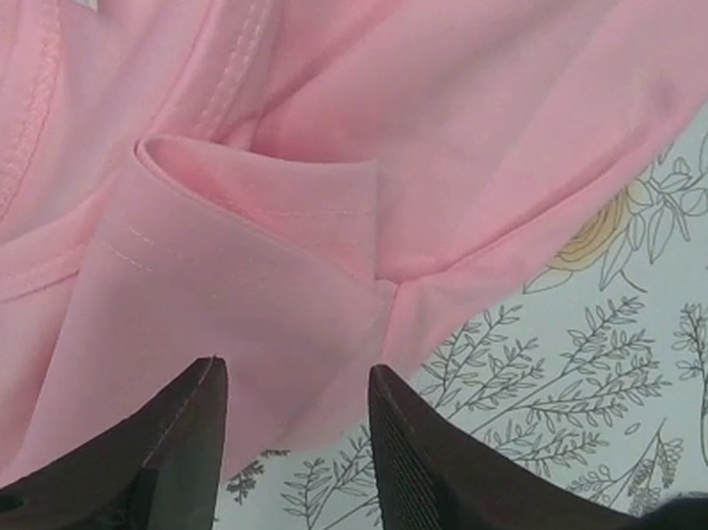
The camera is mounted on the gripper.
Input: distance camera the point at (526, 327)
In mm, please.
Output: About 221 millimetres
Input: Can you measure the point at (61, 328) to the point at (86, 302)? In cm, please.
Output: About 1.4 centimetres
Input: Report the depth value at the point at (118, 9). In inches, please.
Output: About 5.9 inches
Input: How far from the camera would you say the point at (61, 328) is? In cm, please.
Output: About 15.9 centimetres
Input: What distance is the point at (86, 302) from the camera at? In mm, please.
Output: About 151 millimetres
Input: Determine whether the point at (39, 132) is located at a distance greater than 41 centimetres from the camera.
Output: No
